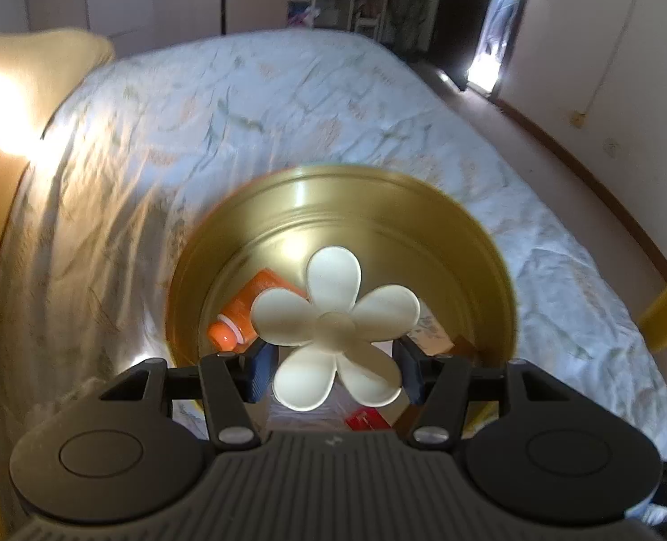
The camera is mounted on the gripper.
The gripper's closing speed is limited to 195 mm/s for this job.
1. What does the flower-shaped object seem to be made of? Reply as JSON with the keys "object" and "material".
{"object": "flower-shaped object", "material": "plastic"}
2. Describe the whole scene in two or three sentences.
A room is seen from above a dark gripper, with a wide surface covered by a shiny, pale patterned sheet. A round gold container holding some small items, including an orange one, sits on it below a cream flower shape held in the gripper. Behind it are a pale wall with a brown strip along its base and a bright gap by a dark door.
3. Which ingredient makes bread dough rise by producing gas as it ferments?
Yeast
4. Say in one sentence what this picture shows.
A dark gripper holds a cream flower-shaped object above a round gold container with a few items inside, on a surface covered with a pale patterned sheet.
5. Is the camera closer to the cream flower-shaped hair clip at <333, 323> than to pixel <577, 101>? (yes/no)
Yes
6. Identify whichever of pixel <374, 331> and the round gold tin at <338, 207> lies farther from the camera.
The round gold tin at <338, 207>
7. Tell me how far into the scene pixel <421, 243> sits, measured from the camera. No need to be exact.
35 centimeters
8. If I drew a straight line from the cream flower-shaped hair clip at <333, 323> to the round gold tin at <338, 207>, how long would it be? No need to be exact.
22 centimeters
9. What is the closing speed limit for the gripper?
195 mm/s
